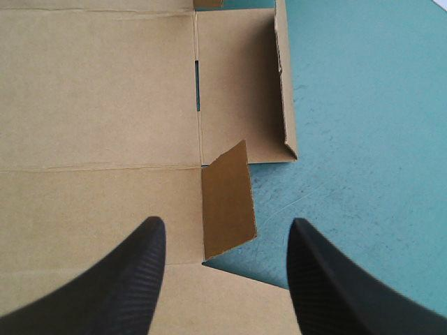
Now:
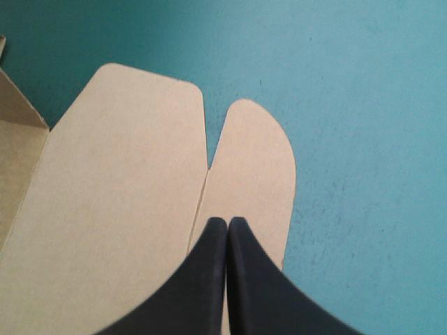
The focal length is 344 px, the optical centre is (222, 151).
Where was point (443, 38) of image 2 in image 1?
out of view
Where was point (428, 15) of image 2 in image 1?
out of view
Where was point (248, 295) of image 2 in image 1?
on the gripper
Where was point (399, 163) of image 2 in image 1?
out of view
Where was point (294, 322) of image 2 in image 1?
on the gripper
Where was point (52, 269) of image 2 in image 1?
hidden
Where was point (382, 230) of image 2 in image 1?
out of view
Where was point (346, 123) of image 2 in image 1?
out of view
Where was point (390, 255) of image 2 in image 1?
out of view
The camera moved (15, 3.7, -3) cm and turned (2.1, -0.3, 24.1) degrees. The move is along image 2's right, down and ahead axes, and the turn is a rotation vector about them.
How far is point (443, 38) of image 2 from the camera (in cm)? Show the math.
Same point in image 1: out of view, so can't triangulate
Depth by eye ~ 43.7 cm
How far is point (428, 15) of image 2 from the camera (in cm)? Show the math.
Same point in image 1: out of view, so can't triangulate
Depth by eye ~ 44.5 cm
